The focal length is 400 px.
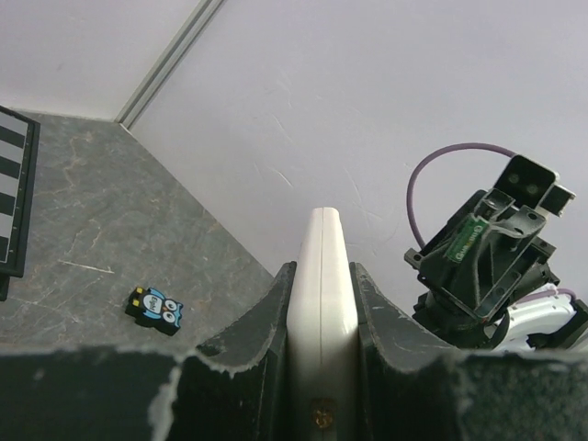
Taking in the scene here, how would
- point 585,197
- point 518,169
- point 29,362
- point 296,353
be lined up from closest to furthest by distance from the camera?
point 29,362
point 296,353
point 518,169
point 585,197

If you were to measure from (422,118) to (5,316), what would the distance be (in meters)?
0.71

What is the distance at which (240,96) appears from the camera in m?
0.88

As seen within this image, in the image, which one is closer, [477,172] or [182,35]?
[477,172]

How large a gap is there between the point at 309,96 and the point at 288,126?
7.6 centimetres

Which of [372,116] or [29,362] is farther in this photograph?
[372,116]

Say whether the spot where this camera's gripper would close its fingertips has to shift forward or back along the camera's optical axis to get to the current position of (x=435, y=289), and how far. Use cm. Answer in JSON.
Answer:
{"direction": "forward", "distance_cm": 14.9}

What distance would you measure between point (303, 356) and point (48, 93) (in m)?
0.84

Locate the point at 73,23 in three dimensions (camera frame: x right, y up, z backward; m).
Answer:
(-0.356, 0.319, -0.672)

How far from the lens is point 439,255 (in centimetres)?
26.8

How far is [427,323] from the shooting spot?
1.359 feet

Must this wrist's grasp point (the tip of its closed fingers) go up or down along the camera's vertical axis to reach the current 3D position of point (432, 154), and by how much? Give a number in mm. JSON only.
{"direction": "up", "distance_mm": 151}

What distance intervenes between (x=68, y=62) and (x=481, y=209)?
738mm

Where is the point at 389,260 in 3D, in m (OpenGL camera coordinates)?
(0.205, -0.086, -0.837)

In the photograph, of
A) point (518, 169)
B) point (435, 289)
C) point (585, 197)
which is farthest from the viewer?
point (585, 197)

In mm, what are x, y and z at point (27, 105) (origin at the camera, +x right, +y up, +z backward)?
(-459, 199, -724)

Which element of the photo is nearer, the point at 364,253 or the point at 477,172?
the point at 477,172

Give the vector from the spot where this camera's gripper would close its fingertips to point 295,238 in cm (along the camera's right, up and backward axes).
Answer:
(-0.7, -2.1, -73.6)

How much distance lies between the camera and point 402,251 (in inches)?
32.47

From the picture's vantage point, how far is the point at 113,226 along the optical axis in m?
0.63

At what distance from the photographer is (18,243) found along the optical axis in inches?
17.31

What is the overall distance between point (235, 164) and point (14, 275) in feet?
1.77

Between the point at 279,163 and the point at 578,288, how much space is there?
659mm

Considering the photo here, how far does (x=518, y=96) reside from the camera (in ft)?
2.32

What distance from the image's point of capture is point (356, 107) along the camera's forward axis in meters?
0.81

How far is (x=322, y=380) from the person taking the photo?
0.228 ft

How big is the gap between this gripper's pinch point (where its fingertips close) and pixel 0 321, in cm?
40.1
